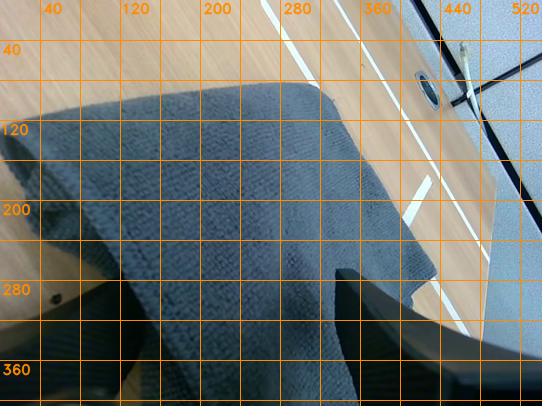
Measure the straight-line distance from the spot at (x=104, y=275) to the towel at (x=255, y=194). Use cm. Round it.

6cm

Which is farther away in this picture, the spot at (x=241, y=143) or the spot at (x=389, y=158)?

the spot at (x=389, y=158)

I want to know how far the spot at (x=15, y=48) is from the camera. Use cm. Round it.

12cm

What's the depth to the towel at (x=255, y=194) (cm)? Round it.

12cm

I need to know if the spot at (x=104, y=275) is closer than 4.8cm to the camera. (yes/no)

no

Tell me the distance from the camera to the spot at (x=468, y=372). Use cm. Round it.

5cm

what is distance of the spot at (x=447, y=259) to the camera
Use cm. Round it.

32cm

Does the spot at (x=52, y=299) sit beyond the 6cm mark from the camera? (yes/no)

yes

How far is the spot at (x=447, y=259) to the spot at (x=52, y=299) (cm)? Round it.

33cm

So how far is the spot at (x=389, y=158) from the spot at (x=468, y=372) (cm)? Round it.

28cm

